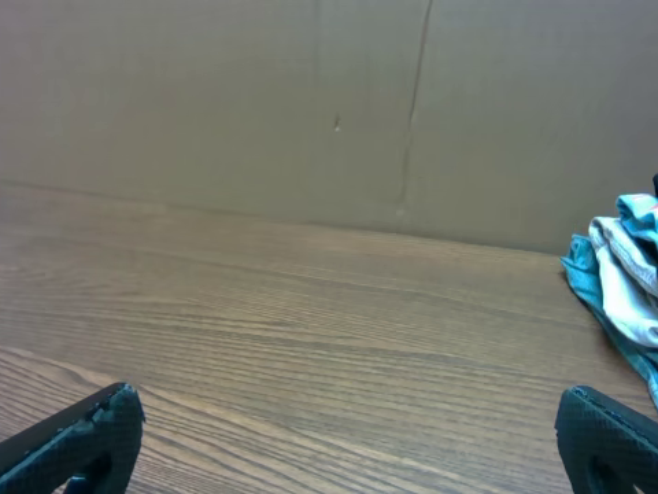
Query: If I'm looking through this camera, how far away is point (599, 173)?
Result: Approximately 53.2 centimetres
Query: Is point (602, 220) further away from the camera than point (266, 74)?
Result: No
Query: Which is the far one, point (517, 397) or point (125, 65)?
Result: Point (125, 65)
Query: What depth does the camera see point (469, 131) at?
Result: Approximately 56.1 centimetres
